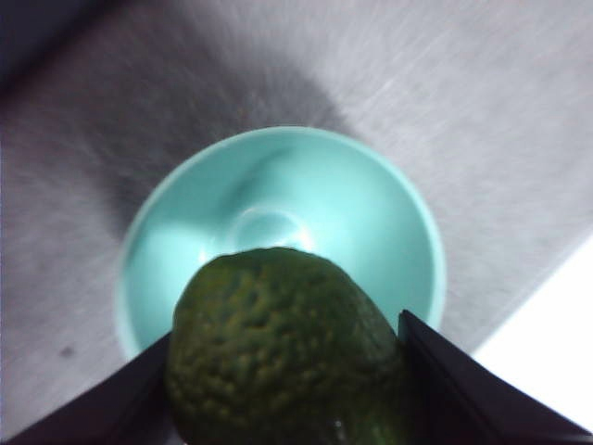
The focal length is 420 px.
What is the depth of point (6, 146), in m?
0.187
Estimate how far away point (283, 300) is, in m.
0.080
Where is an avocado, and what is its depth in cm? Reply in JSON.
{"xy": [283, 357], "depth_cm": 7.4}
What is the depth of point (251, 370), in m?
0.073
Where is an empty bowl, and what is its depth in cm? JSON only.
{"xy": [286, 223], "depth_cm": 20.9}
